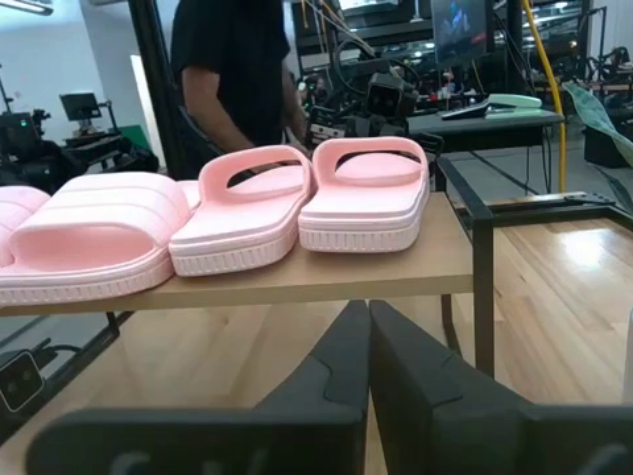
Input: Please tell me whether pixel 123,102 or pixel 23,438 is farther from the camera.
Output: pixel 123,102
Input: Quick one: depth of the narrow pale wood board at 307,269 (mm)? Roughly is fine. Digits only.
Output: 272
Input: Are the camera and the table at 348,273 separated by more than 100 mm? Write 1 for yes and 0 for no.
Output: 1
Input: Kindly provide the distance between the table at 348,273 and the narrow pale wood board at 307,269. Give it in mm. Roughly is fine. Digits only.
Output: 29
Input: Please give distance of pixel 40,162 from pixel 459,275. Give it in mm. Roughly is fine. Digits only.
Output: 786
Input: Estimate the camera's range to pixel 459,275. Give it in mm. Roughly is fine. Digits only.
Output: 238
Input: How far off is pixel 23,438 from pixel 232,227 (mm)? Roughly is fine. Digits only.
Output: 291
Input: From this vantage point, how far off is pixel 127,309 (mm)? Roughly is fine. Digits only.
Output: 263
